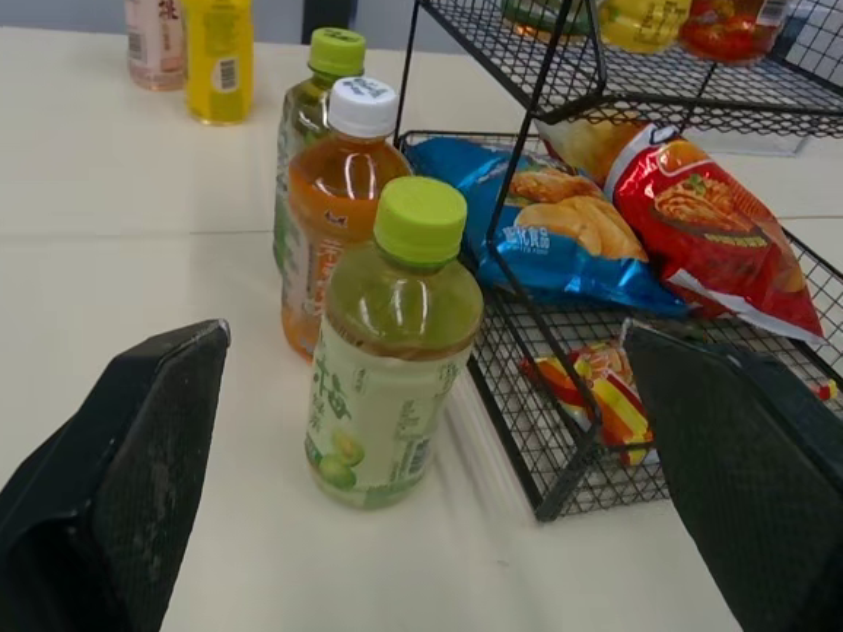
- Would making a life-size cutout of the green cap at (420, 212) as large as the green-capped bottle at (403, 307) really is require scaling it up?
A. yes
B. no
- A. yes
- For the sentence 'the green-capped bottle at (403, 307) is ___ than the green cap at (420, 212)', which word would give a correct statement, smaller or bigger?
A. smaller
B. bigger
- B. bigger
